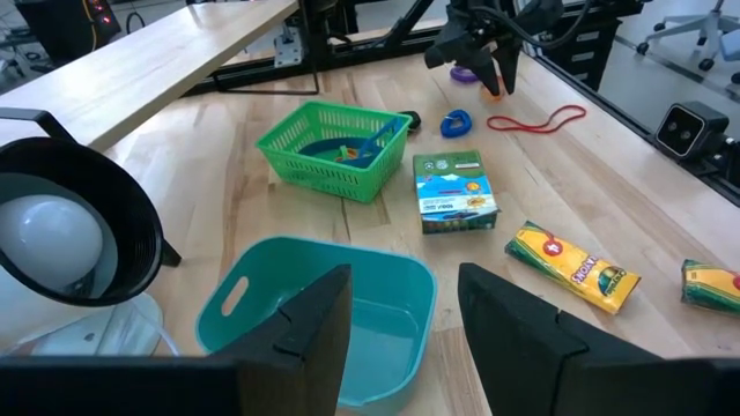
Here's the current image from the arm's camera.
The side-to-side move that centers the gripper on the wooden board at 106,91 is 0.27 m left.
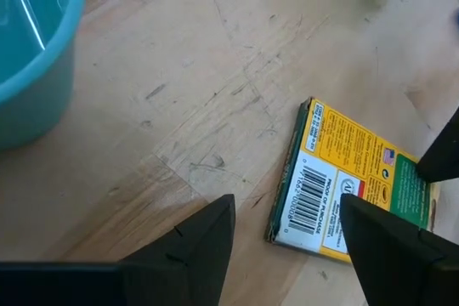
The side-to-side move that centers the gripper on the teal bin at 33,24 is 0.09 m left.
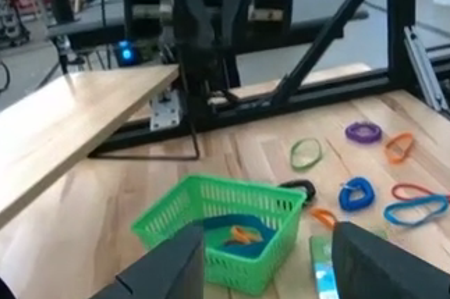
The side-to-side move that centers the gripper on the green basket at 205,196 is 0.04 m left.
